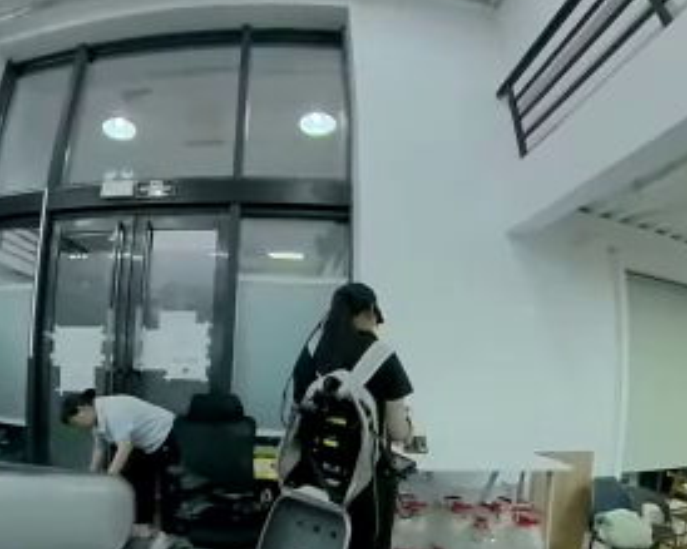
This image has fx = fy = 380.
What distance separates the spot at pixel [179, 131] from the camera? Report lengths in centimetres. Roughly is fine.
~274 cm
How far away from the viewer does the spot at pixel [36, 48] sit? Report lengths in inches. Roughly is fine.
~104 in
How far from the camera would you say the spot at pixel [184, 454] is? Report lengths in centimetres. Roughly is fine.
~162 cm
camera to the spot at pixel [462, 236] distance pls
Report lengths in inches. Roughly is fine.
~101 in
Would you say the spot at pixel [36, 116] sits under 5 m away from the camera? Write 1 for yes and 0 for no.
1
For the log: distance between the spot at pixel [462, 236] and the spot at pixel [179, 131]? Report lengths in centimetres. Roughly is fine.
~218 cm
